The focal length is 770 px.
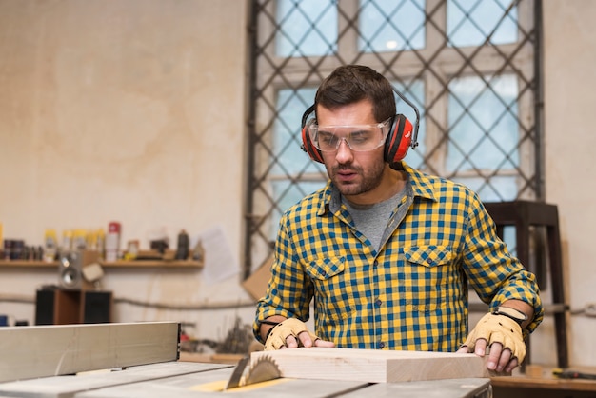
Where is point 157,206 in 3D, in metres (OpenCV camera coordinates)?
(-0.85, 0.04, 4.66)

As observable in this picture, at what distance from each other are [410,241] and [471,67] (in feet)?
8.52

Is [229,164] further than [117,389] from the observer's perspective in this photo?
Yes

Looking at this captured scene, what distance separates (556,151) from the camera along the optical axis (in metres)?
4.05

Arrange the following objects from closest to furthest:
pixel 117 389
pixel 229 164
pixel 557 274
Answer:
pixel 117 389 < pixel 557 274 < pixel 229 164

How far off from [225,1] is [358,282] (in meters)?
3.13

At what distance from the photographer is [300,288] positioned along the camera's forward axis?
2039 millimetres

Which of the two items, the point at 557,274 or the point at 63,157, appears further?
the point at 63,157

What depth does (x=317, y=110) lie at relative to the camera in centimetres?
194

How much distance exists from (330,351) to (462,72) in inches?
122

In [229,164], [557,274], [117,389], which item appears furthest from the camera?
[229,164]

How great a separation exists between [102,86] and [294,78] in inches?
49.1

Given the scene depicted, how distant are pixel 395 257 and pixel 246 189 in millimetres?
2728

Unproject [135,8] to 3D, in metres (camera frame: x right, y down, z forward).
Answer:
(-1.01, -1.19, 4.82)

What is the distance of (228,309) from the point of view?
4.48 meters

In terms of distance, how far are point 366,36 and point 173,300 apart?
192 centimetres

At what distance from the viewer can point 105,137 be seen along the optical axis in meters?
4.80

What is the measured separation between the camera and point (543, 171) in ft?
13.5

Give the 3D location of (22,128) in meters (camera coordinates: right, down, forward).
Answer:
(-1.78, -0.46, 4.99)

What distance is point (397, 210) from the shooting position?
6.31ft

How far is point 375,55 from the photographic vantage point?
4.41m

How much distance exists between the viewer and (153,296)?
183 inches
